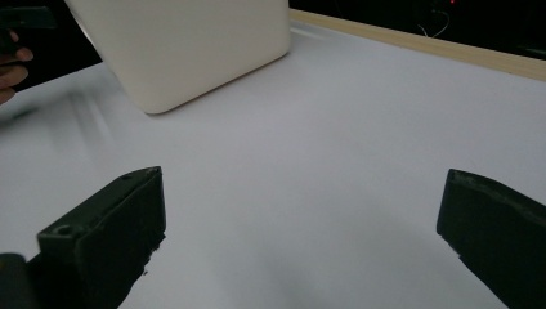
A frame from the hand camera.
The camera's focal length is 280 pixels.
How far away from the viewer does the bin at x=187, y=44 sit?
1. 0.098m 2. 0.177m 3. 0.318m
3.

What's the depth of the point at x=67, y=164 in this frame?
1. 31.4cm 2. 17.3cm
1.

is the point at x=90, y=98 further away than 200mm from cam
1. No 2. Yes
2.

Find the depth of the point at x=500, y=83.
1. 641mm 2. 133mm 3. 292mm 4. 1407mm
3.

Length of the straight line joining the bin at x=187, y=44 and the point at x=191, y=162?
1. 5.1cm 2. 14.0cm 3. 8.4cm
2.

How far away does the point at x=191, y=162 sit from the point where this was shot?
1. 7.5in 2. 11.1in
2.

